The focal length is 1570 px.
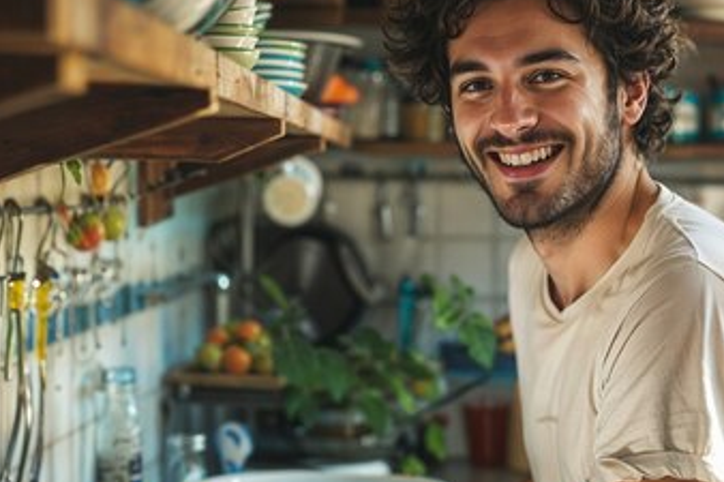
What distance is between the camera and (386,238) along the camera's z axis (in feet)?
13.7

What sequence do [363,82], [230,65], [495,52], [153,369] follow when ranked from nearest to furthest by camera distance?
[230,65] < [495,52] < [153,369] < [363,82]

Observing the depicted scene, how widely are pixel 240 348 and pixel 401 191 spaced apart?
40.3 inches

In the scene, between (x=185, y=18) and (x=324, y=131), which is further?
(x=324, y=131)

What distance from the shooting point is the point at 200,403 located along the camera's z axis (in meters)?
3.19

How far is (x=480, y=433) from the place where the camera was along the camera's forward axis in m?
3.84

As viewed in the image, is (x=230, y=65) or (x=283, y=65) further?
(x=283, y=65)

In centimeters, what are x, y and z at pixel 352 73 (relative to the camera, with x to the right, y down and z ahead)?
(-2, -41, 391)

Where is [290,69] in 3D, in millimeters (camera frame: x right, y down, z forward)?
(-97, -232, 2143)

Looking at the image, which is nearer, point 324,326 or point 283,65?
point 283,65

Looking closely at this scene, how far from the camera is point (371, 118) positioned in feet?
12.8

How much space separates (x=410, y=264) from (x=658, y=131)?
2.08 m

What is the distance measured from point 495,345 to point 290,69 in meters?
1.68

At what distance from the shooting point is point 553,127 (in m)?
1.84

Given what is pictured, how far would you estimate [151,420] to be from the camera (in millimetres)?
3032

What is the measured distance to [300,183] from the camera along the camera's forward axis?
3.77 metres

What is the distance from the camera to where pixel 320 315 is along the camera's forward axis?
399cm

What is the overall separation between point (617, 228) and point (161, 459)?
148 centimetres

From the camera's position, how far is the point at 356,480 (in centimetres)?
250

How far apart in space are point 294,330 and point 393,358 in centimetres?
23

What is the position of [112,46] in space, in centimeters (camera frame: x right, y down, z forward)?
(-15, -12, 99)

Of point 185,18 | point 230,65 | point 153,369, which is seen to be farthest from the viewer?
point 153,369

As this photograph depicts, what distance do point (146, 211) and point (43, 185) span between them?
2.24 feet
